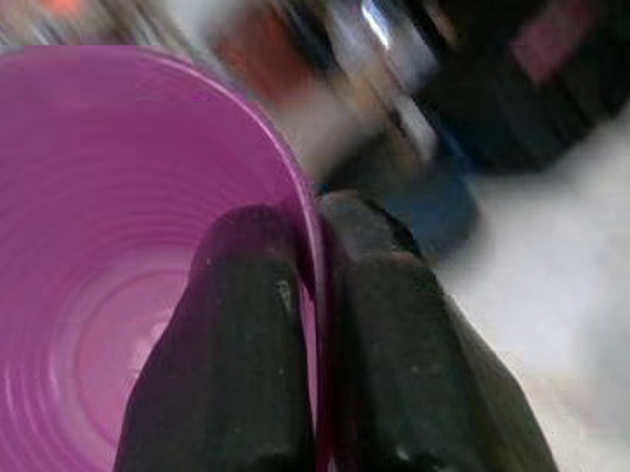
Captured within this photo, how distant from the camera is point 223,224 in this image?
0.081 metres

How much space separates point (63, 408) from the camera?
13.8 centimetres

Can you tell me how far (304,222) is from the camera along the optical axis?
8.4 cm

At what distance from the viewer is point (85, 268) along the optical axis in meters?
0.143

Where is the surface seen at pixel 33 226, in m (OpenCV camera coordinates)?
(-0.055, -0.002, 0.134)

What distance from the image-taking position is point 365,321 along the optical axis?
6.5 centimetres

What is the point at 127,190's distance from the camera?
0.127m

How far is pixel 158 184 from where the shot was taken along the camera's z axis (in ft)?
0.407

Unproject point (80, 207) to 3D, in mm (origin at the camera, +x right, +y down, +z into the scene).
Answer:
(-45, -5, 133)

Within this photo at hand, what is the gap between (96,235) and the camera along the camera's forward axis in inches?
5.49

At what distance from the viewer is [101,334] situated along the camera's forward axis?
0.472ft

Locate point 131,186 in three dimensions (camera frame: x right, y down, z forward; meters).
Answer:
(-0.034, -0.009, 0.127)
